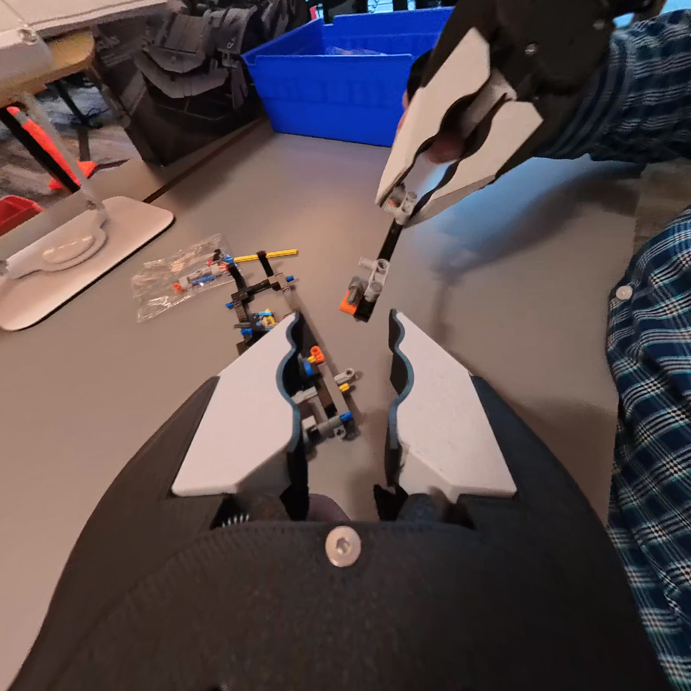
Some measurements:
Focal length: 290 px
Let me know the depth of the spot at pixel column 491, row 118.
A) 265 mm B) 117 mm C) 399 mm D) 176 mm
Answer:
D
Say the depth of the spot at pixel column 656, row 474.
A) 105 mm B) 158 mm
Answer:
B
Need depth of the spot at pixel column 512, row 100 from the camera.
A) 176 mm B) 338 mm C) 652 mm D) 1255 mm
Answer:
A
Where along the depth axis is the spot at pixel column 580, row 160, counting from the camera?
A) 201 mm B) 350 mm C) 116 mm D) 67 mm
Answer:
B
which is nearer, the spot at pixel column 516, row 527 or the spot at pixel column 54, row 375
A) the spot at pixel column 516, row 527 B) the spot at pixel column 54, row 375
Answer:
A
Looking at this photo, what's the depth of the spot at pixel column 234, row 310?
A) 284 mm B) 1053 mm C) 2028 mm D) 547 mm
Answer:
A
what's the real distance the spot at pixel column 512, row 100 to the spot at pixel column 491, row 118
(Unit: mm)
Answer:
17 mm.
